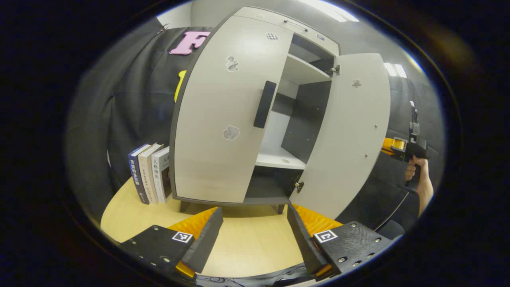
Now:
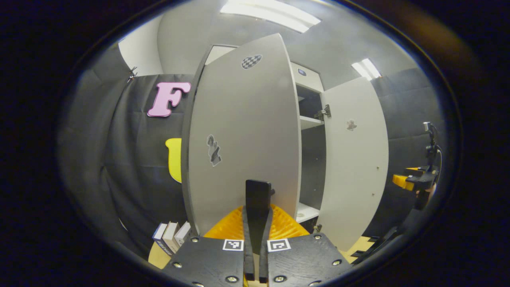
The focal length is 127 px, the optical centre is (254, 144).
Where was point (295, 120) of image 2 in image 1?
[294, 61]
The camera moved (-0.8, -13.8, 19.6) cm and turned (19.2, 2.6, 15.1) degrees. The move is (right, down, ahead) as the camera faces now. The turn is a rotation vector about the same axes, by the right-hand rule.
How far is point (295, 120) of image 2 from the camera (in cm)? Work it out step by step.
Match in image 1: (294, 61)
Lens distortion: too large to triangulate
Depth by eye ~ 13.2 cm
